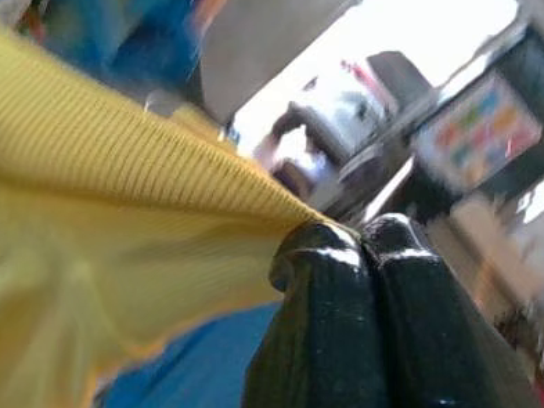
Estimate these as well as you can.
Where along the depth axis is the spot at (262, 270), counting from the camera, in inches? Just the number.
4.2
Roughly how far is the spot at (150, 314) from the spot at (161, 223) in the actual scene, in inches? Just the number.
1.1
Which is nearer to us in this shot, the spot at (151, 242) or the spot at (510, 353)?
spot at (510, 353)
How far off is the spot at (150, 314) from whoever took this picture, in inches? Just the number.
4.9
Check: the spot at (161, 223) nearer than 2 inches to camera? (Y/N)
N.
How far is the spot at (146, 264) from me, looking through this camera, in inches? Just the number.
4.5
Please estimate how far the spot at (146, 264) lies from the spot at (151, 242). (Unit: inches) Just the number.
0.3
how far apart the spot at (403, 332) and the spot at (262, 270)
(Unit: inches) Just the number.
1.8
